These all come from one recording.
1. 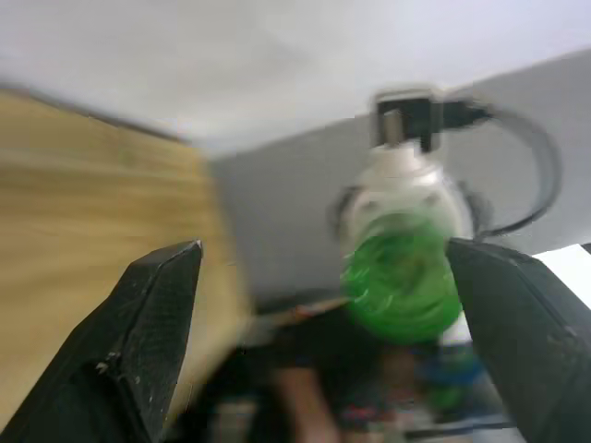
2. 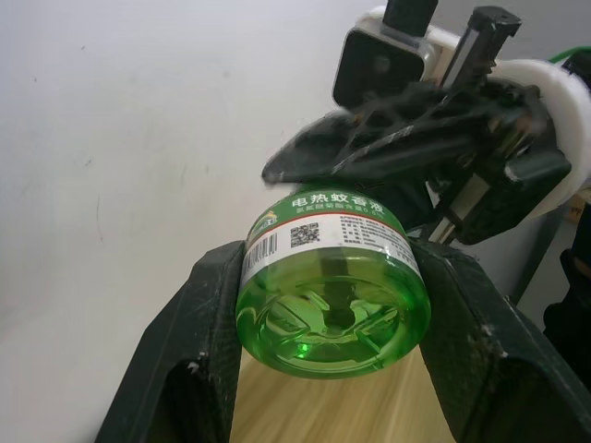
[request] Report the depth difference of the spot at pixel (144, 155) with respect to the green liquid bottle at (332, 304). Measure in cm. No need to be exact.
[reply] 24
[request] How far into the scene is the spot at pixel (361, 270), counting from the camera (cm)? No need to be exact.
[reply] 7
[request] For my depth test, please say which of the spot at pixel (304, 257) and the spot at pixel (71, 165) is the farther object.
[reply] spot at pixel (71, 165)
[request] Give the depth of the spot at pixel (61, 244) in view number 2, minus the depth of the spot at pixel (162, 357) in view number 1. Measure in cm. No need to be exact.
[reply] 20
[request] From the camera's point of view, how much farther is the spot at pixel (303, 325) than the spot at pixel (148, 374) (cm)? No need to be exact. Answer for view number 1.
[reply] 81
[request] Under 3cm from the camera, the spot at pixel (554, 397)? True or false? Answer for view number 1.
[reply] False.
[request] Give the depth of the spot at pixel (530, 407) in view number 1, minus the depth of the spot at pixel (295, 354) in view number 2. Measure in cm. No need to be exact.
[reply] -2
